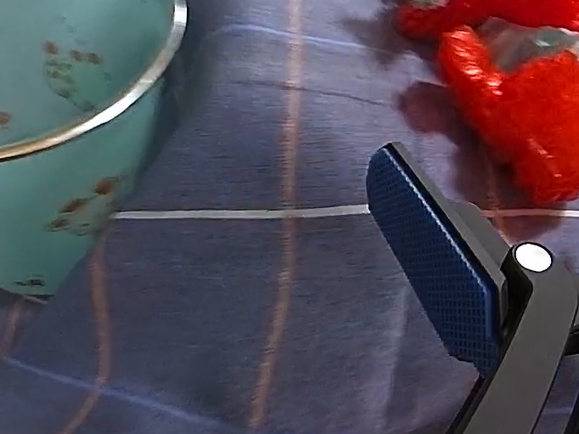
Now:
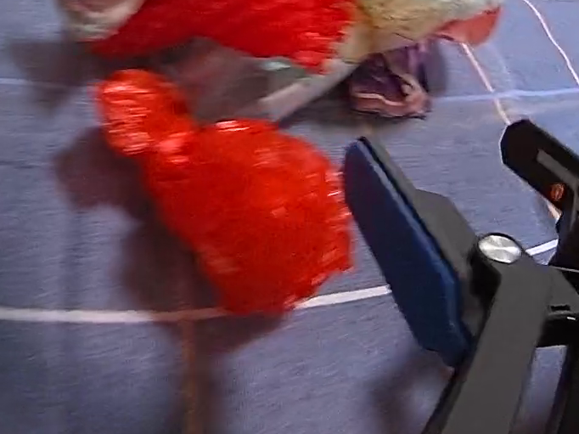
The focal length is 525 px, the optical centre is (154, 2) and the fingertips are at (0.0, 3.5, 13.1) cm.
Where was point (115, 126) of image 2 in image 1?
[462, 61]
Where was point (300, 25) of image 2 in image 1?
[574, 0]
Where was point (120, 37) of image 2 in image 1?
[444, 10]
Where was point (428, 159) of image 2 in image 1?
out of view
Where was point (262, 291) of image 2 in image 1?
[565, 190]
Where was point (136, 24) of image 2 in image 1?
[454, 2]
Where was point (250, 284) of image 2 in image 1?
[559, 184]
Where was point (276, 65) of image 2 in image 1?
[543, 43]
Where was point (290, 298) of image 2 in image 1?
[572, 202]
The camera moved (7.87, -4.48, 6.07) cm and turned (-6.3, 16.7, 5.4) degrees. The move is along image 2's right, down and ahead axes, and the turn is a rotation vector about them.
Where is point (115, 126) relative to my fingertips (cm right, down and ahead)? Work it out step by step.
Match in image 1: (462, 61)
Lens distortion: too large to triangulate
Estimated depth ≈ 15.8 cm
Right of the camera = (x - centre x) * depth / focal length = (115 - 154) * 15.8 / 525 = -1.2 cm
Down from the camera = (y - centre y) * depth / focal length = (126 - 2) * 15.8 / 525 = 3.7 cm
From the fingertips = (right, down, depth) - fingertips = (-1.2, 3.7, 15.8) - (0.0, 3.5, 13.1) = (-1.2, 0.2, 2.7) cm
Between the fingers? no
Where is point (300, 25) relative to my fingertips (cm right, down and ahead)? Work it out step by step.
Match in image 1: (574, 0)
Lens distortion: too large to triangulate
Estimated depth ≈ 15.5 cm
Right of the camera = (x - centre x) * depth / focal length = (300 - 154) * 15.5 / 525 = 4.3 cm
Down from the camera = (y - centre y) * depth / focal length = (25 - 2) * 15.5 / 525 = 0.7 cm
From the fingertips = (right, down, depth) - fingertips = (4.3, 0.7, 15.5) - (0.0, 3.5, 13.1) = (4.3, -2.8, 2.4) cm
Between the fingers? no
